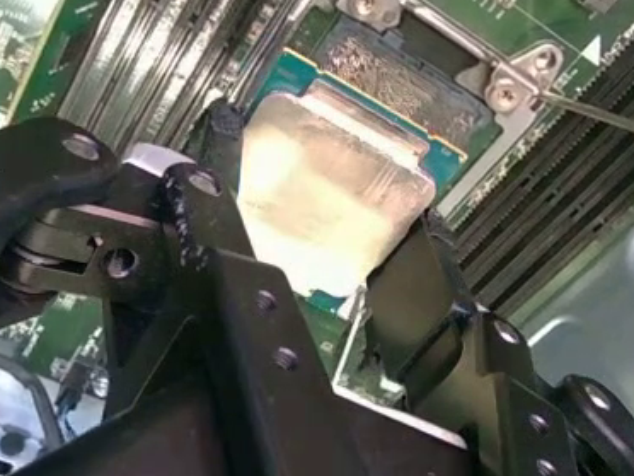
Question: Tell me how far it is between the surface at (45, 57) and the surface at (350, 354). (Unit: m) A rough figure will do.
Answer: 0.15

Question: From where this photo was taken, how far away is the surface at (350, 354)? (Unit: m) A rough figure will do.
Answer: 0.25

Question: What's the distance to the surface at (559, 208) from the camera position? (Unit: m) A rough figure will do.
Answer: 0.21

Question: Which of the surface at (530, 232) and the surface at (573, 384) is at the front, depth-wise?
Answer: surface at (573, 384)

